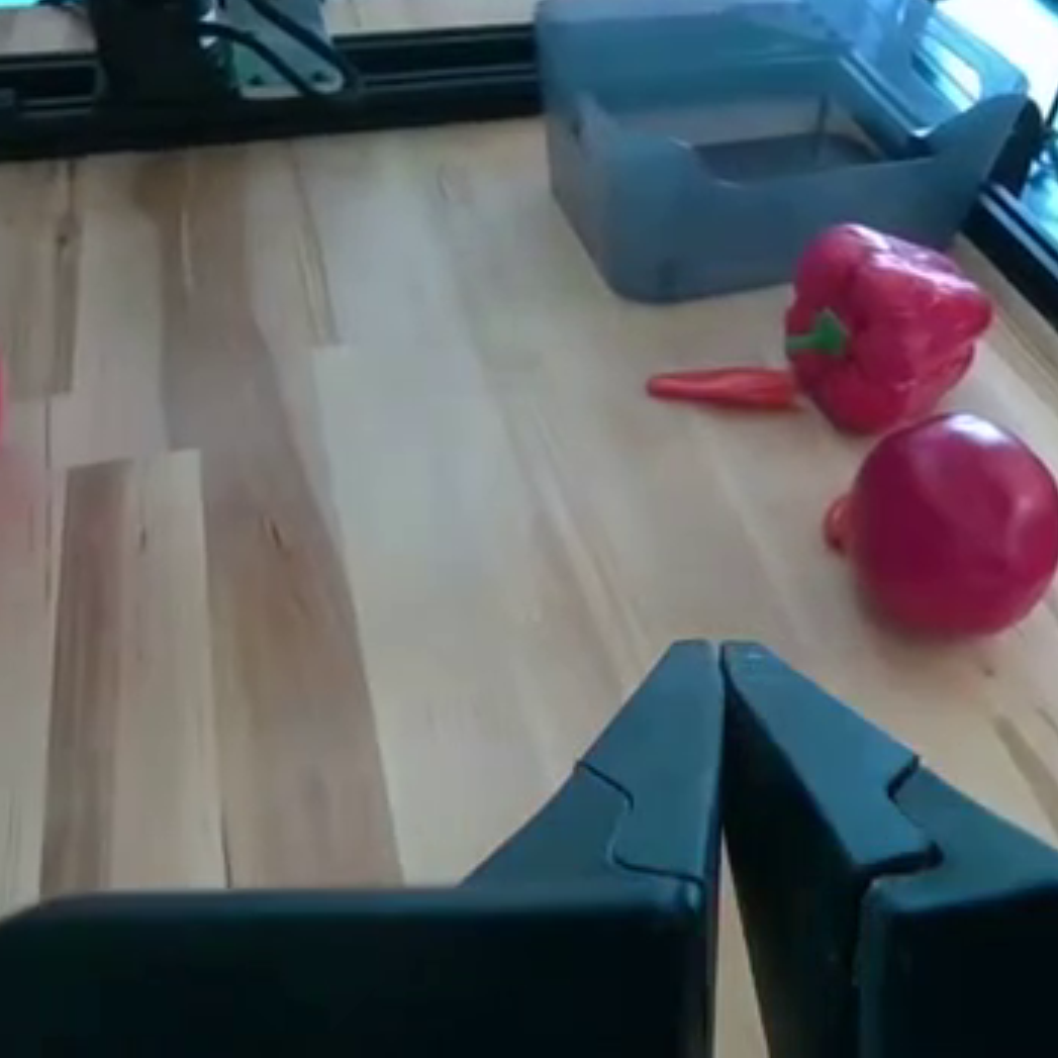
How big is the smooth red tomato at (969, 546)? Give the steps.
Physical size: about 6.7 cm
Edges: (873, 450), (1030, 607)
Size in the image = sqrt((1030 - 873)^2 + (607 - 450)^2) = 222 px
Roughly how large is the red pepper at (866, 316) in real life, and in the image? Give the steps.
Physical size: about 7.4 cm
Edges: (806, 256), (943, 393)
Size in the image = sqrt((943 - 806)^2 + (393 - 256)^2) = 194 px
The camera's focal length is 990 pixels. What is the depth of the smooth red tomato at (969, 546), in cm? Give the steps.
Depth = focal length * physical size / size in the image = 990 * 6.7 / 222 = 29.9 cm
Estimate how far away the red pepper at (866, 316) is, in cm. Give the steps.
Depth = focal length * physical size / size in the image = 990 * 7.4 / 194 = 37.8 cm
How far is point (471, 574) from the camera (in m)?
0.325
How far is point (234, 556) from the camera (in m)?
0.321
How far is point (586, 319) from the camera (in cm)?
42.2
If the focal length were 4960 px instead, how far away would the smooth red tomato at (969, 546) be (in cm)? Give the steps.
Depth = focal length * physical size / size in the image = 4960 * 6.7 / 222 = 149.7 cm
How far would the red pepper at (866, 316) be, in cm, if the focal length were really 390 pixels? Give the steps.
Depth = focal length * physical size / size in the image = 390 * 7.4 / 194 = 14.9 cm
